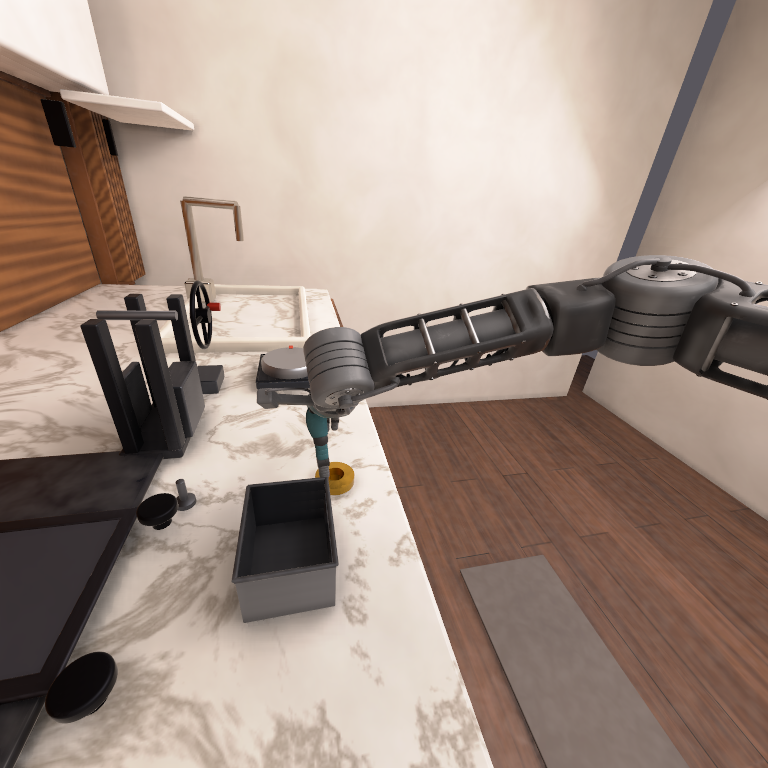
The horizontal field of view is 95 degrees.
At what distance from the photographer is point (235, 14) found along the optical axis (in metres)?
1.445

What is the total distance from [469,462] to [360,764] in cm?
184.1

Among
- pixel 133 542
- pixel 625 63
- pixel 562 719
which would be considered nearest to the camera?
pixel 133 542

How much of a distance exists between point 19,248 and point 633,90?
292.9cm

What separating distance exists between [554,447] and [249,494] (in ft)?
7.305

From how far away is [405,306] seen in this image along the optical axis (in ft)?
7.286

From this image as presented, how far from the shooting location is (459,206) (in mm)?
2005

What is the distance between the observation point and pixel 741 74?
1860mm

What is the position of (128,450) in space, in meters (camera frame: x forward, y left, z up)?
(0.600, 0.441, -0.115)

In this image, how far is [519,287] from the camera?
7.670 ft

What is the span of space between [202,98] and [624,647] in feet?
9.113

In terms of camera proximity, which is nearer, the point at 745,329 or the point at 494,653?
the point at 745,329

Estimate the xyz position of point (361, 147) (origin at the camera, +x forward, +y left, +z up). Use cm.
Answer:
(176.4, 11.4, 119.8)

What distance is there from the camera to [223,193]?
5.662 ft

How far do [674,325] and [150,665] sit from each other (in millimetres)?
638

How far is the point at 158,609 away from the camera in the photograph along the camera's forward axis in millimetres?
408

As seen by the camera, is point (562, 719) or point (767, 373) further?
point (562, 719)

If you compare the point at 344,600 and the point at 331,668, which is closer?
the point at 331,668

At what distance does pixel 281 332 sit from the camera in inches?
48.38

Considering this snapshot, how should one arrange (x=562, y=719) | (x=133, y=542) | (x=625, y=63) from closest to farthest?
(x=133, y=542) → (x=562, y=719) → (x=625, y=63)

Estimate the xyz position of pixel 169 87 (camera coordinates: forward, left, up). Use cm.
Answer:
(150.4, 92.7, 128.1)

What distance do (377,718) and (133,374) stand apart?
25.74 inches

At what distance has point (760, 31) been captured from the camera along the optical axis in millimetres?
1779
